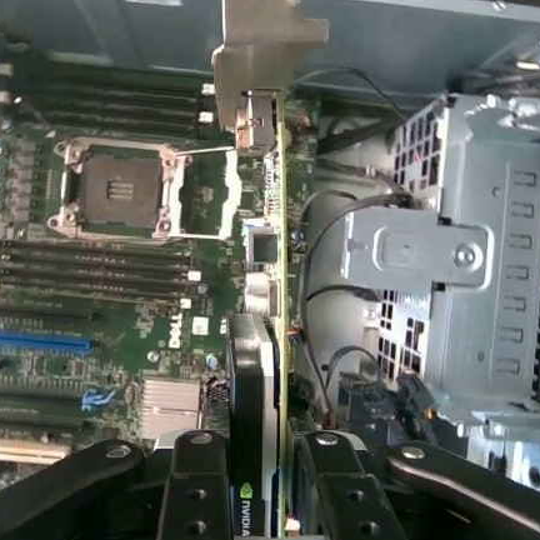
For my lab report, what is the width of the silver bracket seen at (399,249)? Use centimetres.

4.9cm

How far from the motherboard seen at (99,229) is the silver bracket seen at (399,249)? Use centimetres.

21.2cm

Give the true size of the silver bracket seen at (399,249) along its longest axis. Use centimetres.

8.6cm

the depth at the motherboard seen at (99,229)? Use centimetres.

36.6cm

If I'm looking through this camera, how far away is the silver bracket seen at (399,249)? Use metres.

0.293m

